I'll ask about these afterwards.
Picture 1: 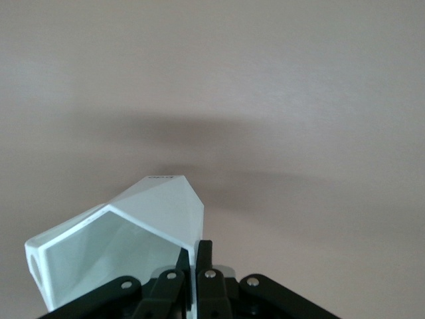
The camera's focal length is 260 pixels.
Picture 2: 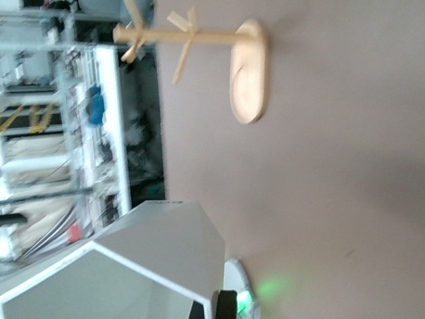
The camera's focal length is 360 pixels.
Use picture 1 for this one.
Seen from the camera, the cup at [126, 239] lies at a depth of 7.9 inches.
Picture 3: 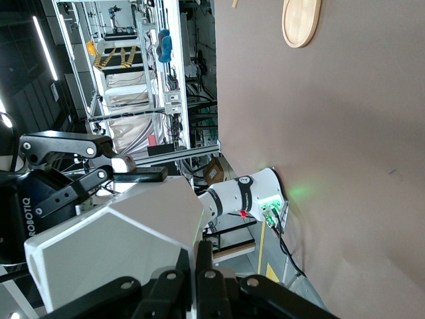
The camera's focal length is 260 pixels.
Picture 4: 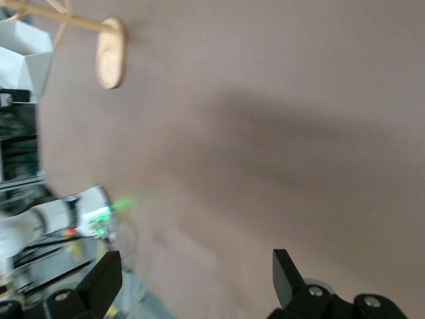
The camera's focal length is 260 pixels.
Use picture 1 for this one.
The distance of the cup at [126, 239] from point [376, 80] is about 11.6 inches.
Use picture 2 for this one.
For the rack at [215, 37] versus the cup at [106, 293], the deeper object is the rack.
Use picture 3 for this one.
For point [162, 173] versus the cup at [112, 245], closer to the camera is the cup at [112, 245].
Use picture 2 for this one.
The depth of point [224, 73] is 38.8 inches.
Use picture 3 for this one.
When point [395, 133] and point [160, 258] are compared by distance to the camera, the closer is point [160, 258].
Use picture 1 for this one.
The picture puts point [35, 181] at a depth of 13.3 inches.
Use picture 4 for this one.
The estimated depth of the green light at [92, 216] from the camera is 40.8 inches.
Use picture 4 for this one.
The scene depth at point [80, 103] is 42.9 inches.
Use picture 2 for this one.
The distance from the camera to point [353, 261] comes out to 23.9 inches.
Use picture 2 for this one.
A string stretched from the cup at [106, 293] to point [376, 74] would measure 19.4 inches.
